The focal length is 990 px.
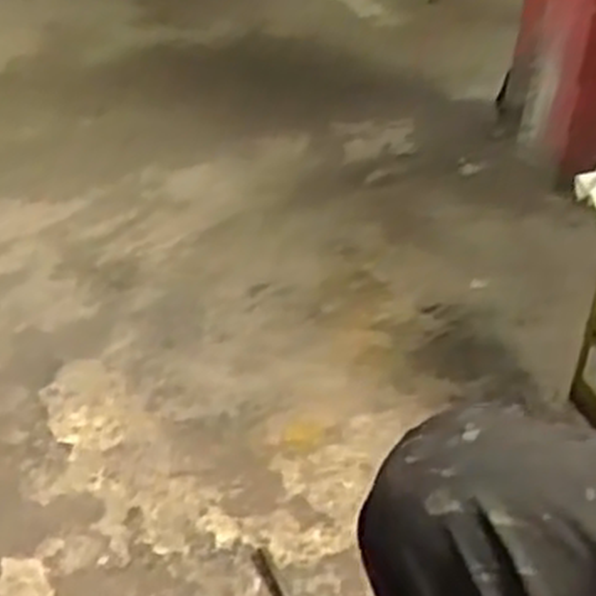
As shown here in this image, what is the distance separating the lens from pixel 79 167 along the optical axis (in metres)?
1.426

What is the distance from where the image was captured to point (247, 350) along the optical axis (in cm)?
111.2

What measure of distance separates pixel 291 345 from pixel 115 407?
0.204 m

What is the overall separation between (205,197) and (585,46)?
55.0 centimetres

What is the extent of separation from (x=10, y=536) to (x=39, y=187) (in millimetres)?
606

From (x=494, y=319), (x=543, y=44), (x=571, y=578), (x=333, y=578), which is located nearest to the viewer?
(x=571, y=578)

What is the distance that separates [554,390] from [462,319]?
140 millimetres

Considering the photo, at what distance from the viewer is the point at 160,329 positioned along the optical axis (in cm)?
114.1

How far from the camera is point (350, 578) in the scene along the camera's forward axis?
0.895 metres

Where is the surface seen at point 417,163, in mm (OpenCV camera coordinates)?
(163, -184, 1349)

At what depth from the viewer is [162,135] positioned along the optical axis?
1489mm

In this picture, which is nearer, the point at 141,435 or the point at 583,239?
the point at 141,435

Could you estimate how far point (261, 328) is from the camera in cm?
113.7

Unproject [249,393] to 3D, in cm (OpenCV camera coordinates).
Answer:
(-5.2, 10.2, 106.3)

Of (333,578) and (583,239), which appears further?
(583,239)

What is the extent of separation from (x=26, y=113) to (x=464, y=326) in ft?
2.703

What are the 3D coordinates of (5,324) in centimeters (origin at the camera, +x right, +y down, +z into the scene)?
(-33.7, 3.1, 116.2)

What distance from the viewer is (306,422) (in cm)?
103.1

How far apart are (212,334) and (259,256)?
13.5cm

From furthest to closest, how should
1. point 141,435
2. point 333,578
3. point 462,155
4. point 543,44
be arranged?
point 462,155
point 543,44
point 141,435
point 333,578

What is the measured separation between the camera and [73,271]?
1229 mm

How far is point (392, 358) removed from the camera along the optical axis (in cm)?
109.6

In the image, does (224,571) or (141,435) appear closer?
(224,571)
